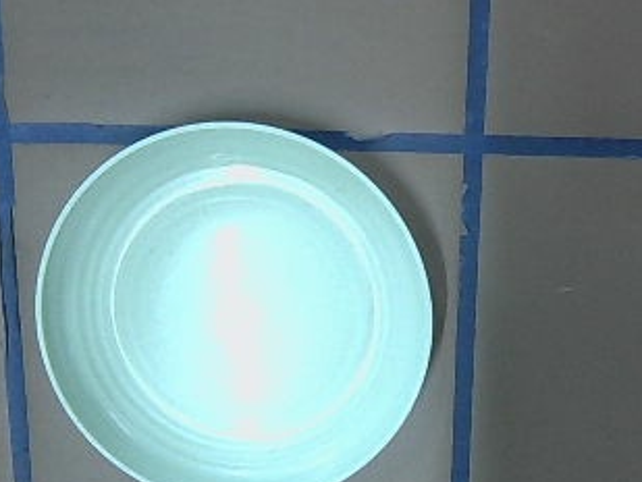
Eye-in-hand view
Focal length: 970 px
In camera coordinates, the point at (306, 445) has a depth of 20.1 inches.
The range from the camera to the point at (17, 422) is 21.2 inches.
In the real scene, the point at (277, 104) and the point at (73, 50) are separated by 4.0 inches, point to point.
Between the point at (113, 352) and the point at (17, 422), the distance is 2.8 inches.
